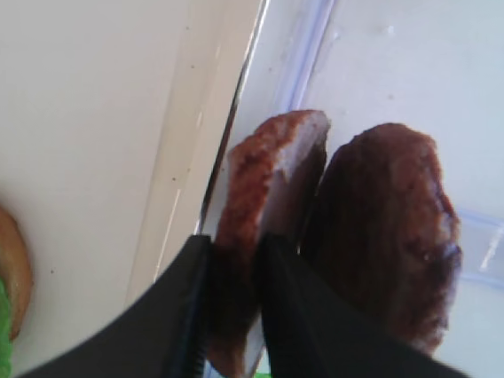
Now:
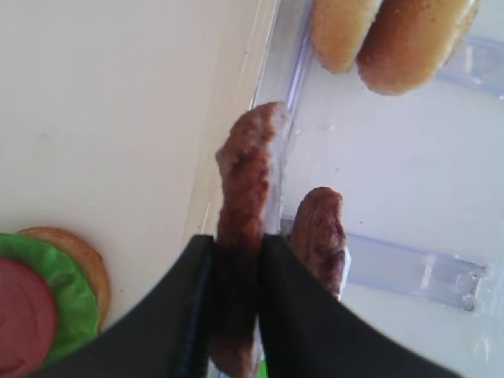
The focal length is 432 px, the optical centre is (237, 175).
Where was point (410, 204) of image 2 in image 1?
[491, 155]
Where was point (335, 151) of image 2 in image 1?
[393, 68]
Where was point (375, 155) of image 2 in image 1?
[452, 78]
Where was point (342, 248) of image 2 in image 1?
[458, 241]
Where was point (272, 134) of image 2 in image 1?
moved
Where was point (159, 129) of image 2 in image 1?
[108, 13]
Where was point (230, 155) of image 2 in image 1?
moved
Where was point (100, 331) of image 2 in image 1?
[18, 332]
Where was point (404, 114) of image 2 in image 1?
[503, 13]
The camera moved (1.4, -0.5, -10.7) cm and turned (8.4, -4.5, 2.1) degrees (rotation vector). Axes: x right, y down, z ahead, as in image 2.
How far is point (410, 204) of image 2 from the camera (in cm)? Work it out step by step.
Same point in image 1: (491, 155)
Lens distortion: small
Without the rotation = (491, 155) rotated by (-8.4, 4.5, -2.1) degrees = (540, 209)
Disparity in x = 540 - 410 = 130 px
Pixels from centre = 540 - 237 = 303 px
Depth = (focal length * move right - pixels from centre * move ahead) / disparity = (432 * 1.4 - 303 * (-10.7)) / 130 = (604.8 - (-3242.1)) / 130 = 3846.9 / 130 = 29.6 cm
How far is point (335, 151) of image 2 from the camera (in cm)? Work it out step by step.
Same point in image 1: (393, 68)
Lens distortion: small
Without the rotation = (393, 68) rotated by (-8.4, 4.5, -2.1) degrees = (425, 125)
Disparity in x = 425 - 335 = 90 px
Pixels from centre = 425 - 237 = 188 px
Depth = (focal length * move right - pixels from centre * move ahead) / disparity = (432 * 1.4 - 188 * (-10.7)) / 90 = (604.8 - (-2011.6)) / 90 = 2616.4 / 90 = 29.1 cm
